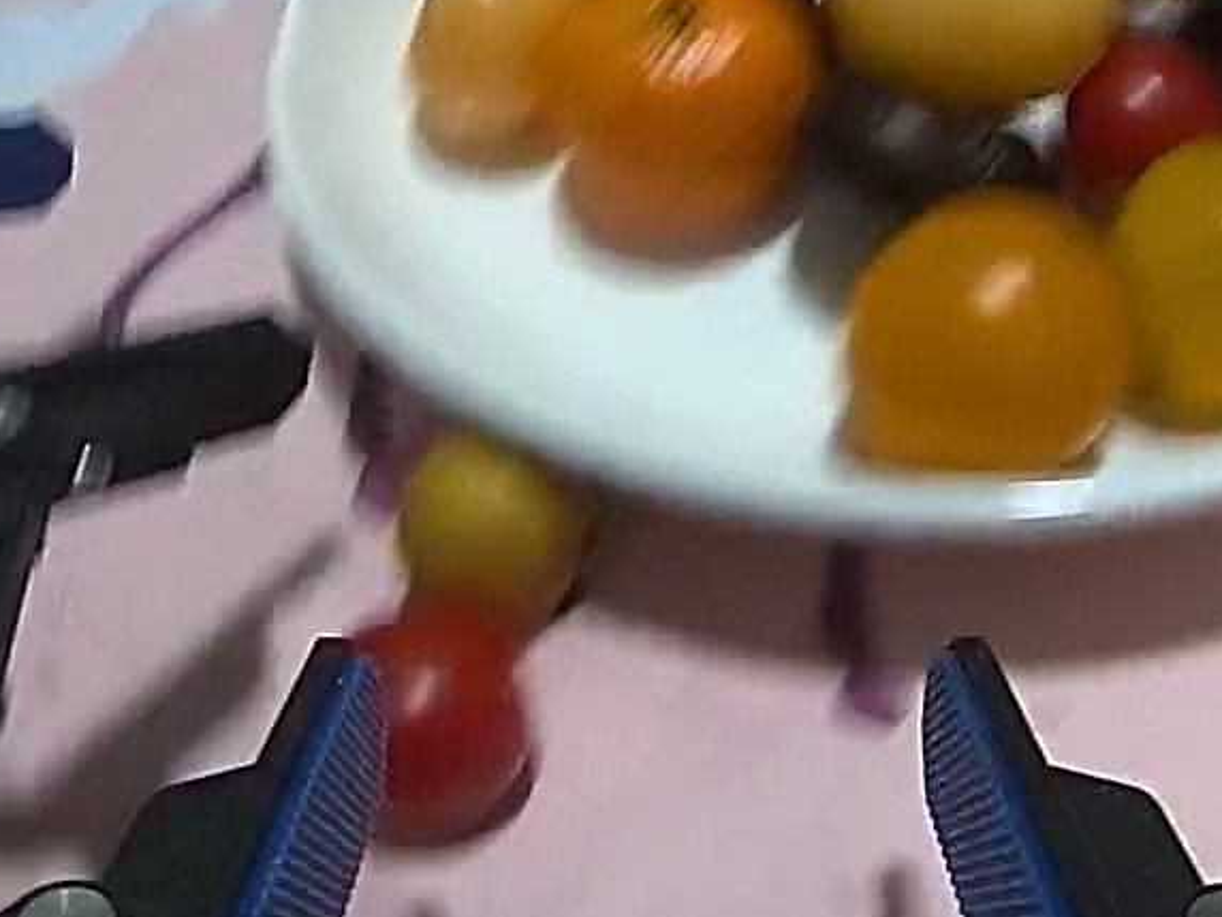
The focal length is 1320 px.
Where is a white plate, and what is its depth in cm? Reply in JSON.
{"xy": [691, 390], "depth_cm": 20.5}
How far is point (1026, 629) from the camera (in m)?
0.176
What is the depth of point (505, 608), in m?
0.180
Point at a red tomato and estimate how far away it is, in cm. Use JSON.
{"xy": [441, 659], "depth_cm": 16.1}
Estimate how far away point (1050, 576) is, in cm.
18.0
